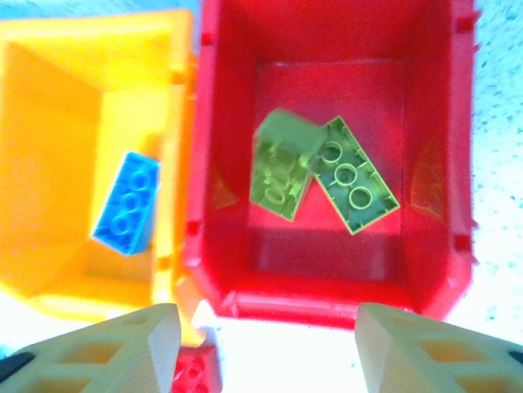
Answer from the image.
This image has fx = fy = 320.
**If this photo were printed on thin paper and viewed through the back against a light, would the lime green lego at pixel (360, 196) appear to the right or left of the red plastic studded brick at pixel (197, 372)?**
left

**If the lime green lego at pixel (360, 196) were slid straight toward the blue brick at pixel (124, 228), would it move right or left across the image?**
left

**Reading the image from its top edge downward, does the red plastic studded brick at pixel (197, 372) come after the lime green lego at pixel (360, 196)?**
yes

